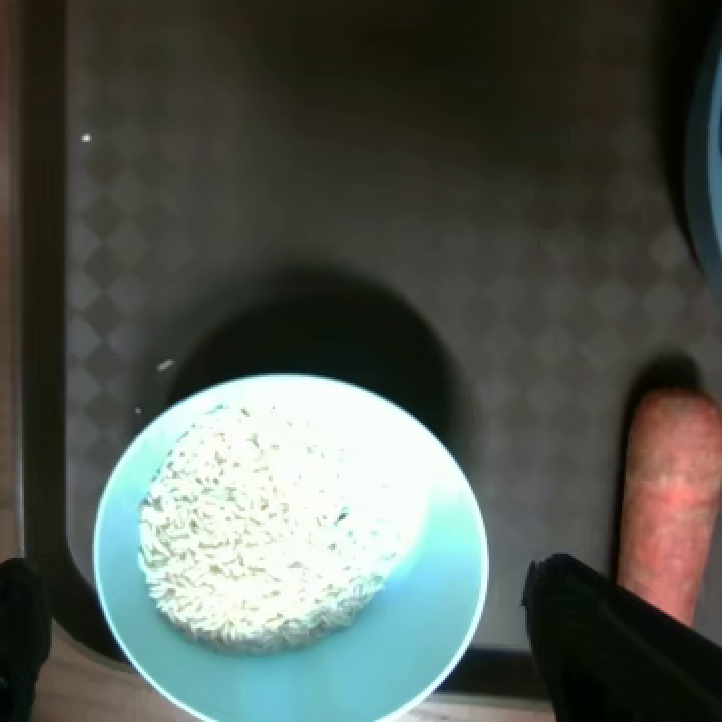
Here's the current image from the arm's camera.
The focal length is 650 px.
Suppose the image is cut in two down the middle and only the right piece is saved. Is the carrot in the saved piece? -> yes
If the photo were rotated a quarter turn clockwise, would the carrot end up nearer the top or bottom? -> bottom
